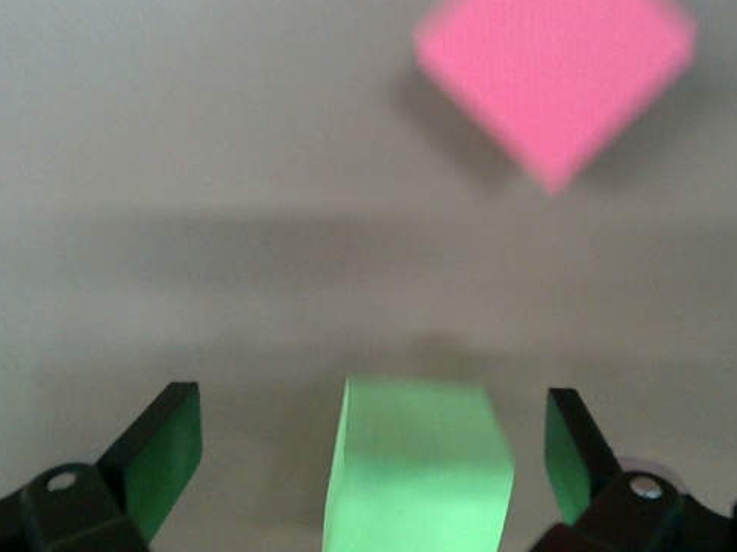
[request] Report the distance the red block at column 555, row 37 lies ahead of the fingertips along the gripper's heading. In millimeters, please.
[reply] 10 mm
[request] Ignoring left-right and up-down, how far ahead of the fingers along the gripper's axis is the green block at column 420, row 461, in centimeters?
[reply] 1.5 cm
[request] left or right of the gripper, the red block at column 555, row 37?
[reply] right
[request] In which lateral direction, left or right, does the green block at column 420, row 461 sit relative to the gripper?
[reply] right
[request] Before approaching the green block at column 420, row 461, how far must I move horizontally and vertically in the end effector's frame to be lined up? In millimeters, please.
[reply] right 13 mm, down 22 mm
